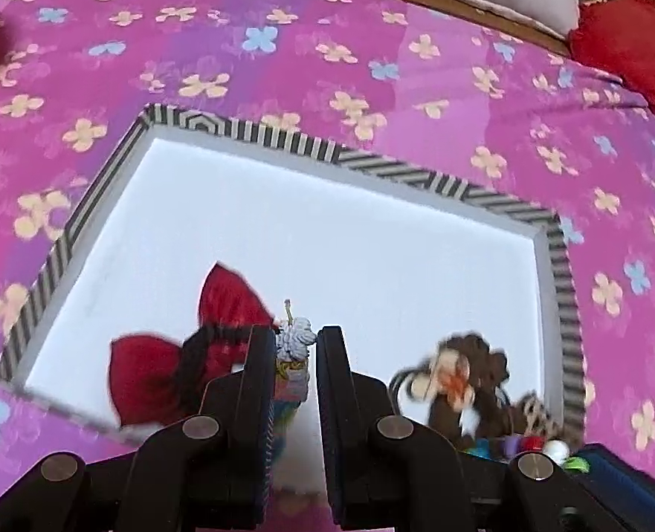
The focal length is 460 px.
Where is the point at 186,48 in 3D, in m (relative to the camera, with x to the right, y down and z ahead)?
(-0.142, -0.221, 0.414)

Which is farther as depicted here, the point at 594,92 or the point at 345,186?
the point at 594,92

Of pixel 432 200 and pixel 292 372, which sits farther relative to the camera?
pixel 432 200

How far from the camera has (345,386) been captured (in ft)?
0.308

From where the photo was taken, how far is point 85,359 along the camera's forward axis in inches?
9.20

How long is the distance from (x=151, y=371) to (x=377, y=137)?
0.264 meters

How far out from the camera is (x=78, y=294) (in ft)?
0.830

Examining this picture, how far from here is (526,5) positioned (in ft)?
2.331

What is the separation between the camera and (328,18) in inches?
19.73

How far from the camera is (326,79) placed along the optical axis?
426mm

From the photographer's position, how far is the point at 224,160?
33.1cm

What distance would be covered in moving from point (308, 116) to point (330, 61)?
0.103 meters

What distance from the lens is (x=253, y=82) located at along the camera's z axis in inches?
15.75

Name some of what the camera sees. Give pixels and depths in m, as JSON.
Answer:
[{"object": "flower charm", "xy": [455, 386], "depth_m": 0.246}, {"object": "pink flower-print bedspread", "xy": [224, 59], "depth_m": 0.415}]

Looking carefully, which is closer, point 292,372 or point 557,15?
point 292,372

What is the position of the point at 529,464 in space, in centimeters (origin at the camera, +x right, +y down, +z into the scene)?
(3.6, 3.5, 7.0)

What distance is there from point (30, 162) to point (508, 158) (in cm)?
42.8

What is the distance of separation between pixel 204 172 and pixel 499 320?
23.8cm
